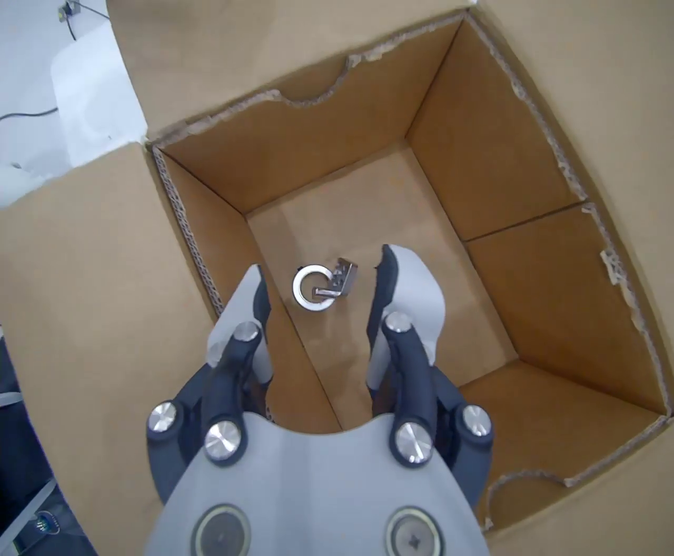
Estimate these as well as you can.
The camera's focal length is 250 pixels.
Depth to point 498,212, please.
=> 21.2 centimeters
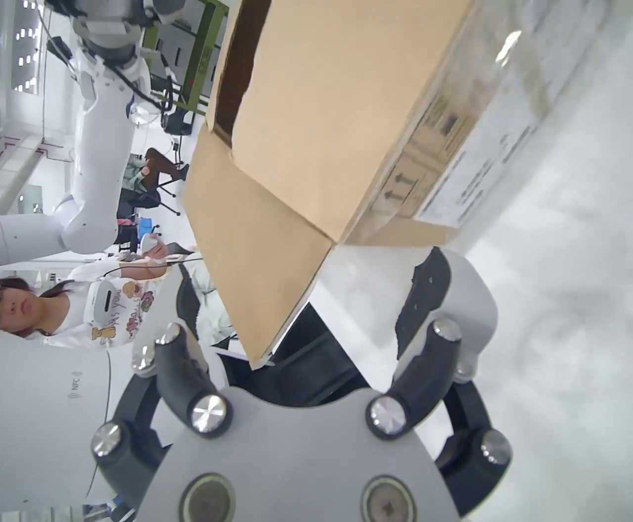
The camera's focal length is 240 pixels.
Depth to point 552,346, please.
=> 17.0 centimeters
